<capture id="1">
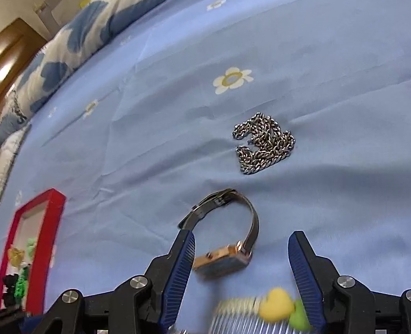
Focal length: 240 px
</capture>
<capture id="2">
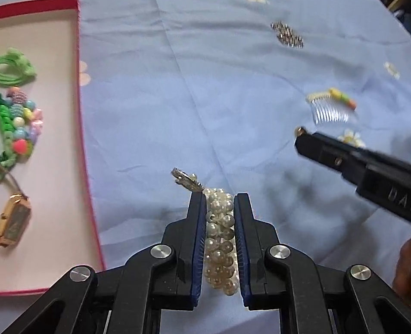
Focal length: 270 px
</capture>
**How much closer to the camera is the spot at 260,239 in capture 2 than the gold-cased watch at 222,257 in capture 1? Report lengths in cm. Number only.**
4.9

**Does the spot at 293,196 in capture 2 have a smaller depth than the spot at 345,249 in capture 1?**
No.

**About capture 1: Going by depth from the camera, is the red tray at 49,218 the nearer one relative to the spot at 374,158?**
No.

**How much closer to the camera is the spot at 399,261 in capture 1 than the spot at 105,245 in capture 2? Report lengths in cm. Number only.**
7.7

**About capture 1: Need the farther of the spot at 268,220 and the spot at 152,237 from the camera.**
spot at 152,237

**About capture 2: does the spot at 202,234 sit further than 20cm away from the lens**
No.

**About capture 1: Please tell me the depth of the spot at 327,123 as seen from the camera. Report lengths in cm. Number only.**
16.7

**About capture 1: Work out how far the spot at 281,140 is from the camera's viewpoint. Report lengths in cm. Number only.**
18.3

